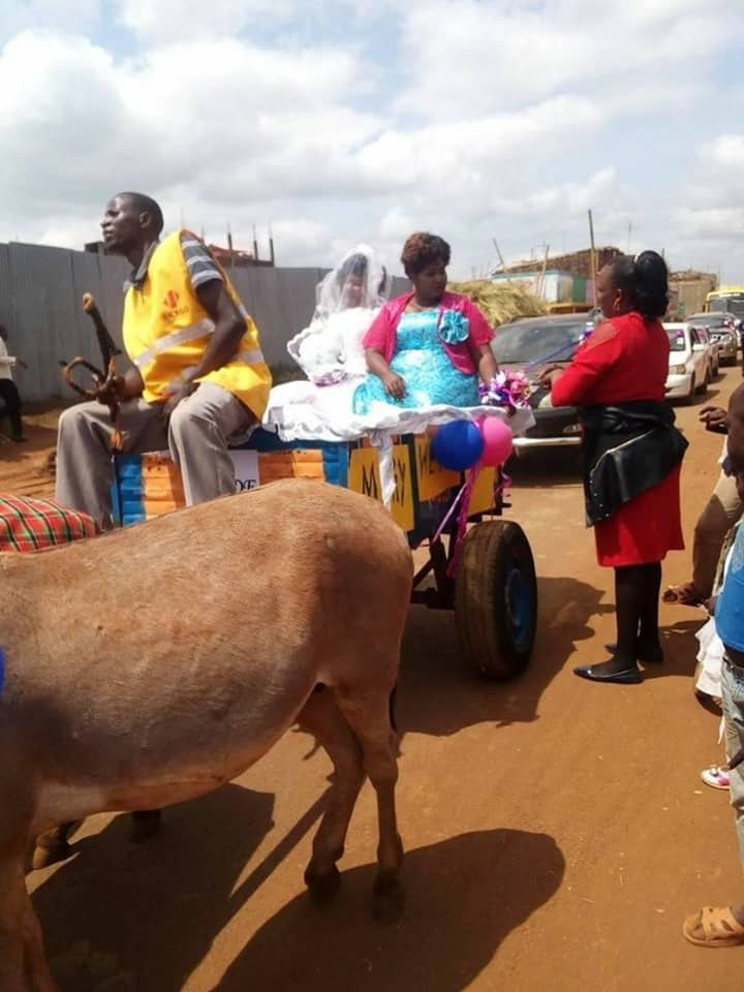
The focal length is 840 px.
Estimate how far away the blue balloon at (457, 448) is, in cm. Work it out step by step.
Edges: (430, 445), (484, 445)
Actual size ≈ 28.9 cm
Size in pixels = 484 - 430 = 54 px
Distance = focal length × actual size / size in pixels = 840 × 28.9 / 54 = 449.6 cm
